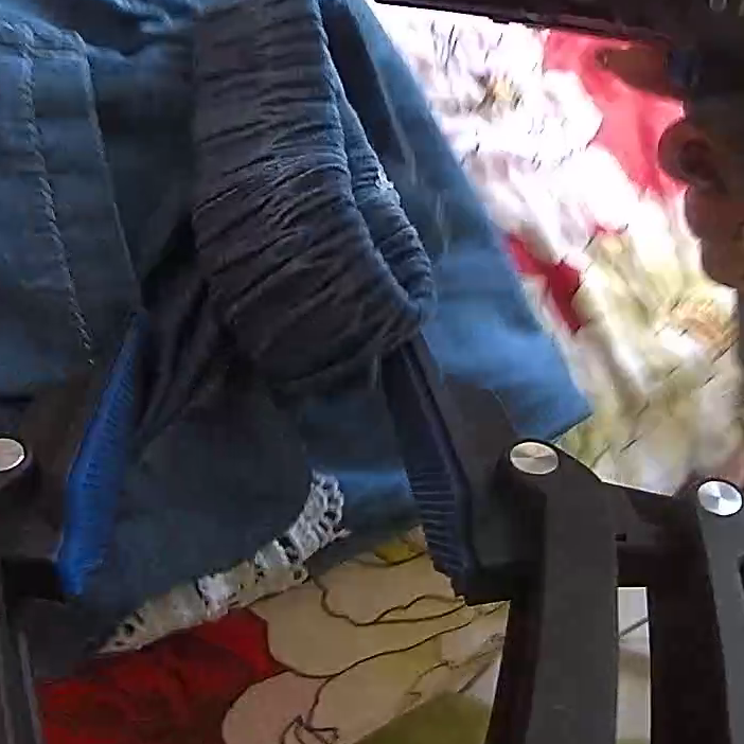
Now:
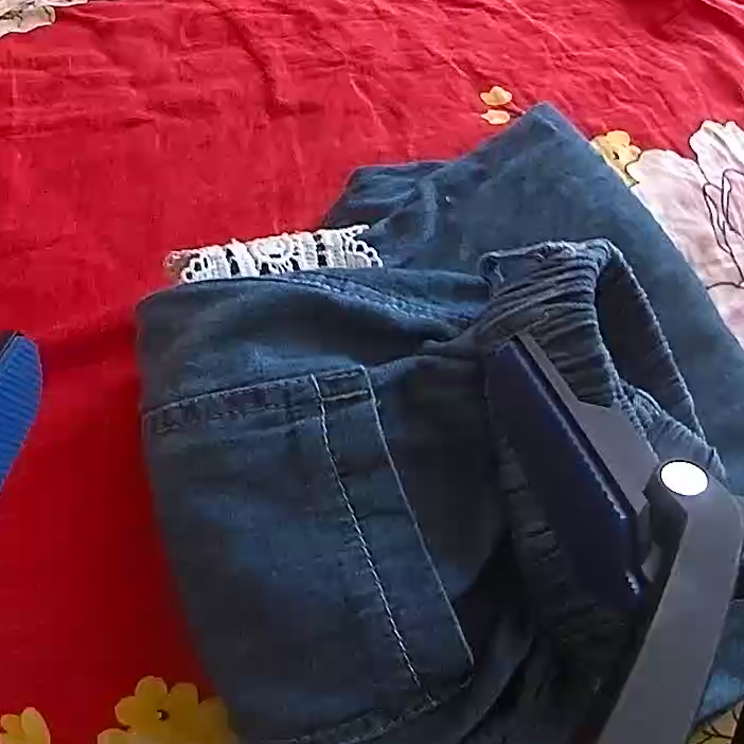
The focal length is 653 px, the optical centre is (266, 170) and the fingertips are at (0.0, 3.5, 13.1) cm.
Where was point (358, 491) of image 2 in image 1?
[52, 138]
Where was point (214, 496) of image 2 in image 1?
out of view
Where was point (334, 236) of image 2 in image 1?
out of view
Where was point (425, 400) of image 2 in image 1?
[135, 82]
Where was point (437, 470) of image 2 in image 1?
[134, 140]
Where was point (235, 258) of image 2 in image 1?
out of view
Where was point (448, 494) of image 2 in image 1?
[146, 166]
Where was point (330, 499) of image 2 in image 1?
[19, 140]
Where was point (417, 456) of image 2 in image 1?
[117, 124]
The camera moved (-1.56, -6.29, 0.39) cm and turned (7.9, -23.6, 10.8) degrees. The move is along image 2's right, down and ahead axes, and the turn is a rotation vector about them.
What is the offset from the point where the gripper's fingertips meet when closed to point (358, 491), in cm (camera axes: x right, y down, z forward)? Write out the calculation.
Match in image 1: (52, 138)
Lens distortion: too large to triangulate
Depth by eye ≈ 14.0 cm
Right of the camera ≈ 2.2 cm
Down from the camera ≈ 7.6 cm
Offset = (right, down, depth) - fingertips = (2.2, 7.6, 14.0) - (0.0, 3.5, 13.1) = (2.2, 4.1, 0.9) cm
Is that point where the fingertips would close? no
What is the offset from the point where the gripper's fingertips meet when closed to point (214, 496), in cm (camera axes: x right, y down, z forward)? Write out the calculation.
Match in image 1: out of view, so can't triangulate
Depth by eye ≈ 14.5 cm
Right of the camera ≈ -1.3 cm
Down from the camera ≈ 8.0 cm
Offset = (right, down, depth) - fingertips = (-1.3, 8.0, 14.5) - (0.0, 3.5, 13.1) = (-1.3, 4.5, 1.4) cm
Is that point where the fingertips would close? no
